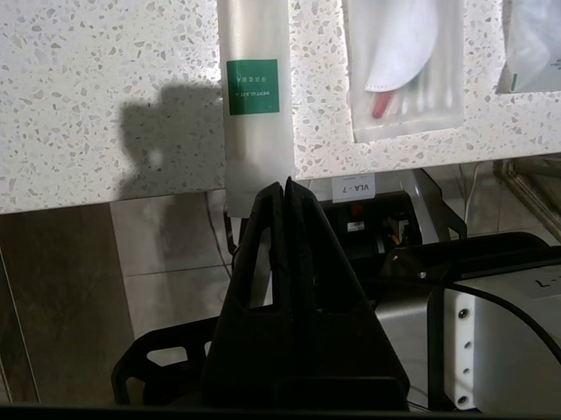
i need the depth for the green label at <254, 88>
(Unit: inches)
8.1
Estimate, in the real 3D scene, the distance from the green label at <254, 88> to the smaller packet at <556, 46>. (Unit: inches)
6.7
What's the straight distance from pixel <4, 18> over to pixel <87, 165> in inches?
3.3
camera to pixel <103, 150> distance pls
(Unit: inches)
8.3
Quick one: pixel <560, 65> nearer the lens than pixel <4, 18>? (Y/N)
N.
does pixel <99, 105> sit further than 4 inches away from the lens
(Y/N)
Y.
